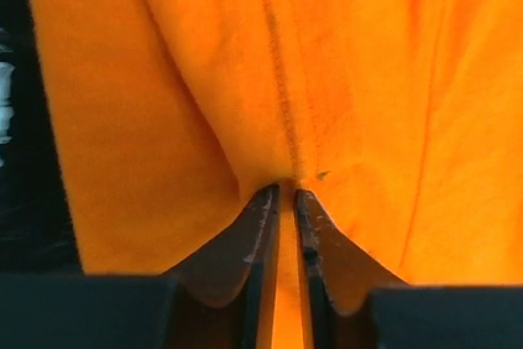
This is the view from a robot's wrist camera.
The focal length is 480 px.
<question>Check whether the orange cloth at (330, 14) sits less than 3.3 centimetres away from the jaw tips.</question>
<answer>no</answer>
